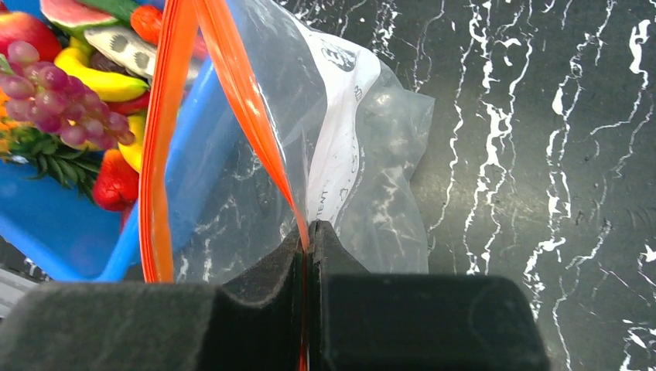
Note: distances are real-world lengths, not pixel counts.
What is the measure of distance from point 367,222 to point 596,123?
0.238 m

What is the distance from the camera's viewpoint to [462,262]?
0.333m

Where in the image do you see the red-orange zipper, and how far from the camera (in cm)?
(251,108), 11.8 cm

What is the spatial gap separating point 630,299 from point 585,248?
0.174ft

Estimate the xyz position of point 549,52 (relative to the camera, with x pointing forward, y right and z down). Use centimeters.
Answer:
(33.2, 22.1, -13.7)

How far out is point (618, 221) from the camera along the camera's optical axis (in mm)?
302

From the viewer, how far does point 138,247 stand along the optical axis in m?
0.303

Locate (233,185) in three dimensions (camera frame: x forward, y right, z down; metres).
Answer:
(0.411, -0.117, -0.004)

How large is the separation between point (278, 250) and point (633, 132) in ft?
1.192

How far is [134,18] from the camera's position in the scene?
363mm

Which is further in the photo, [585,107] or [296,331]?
[585,107]

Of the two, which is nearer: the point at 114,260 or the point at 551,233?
the point at 114,260

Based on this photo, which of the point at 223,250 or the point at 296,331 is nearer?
the point at 296,331

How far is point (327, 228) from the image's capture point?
0.134 metres

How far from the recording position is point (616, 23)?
319mm

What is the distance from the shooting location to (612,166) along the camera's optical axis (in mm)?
308

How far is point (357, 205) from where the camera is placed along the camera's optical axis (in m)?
0.358

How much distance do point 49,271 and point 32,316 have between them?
0.370 m
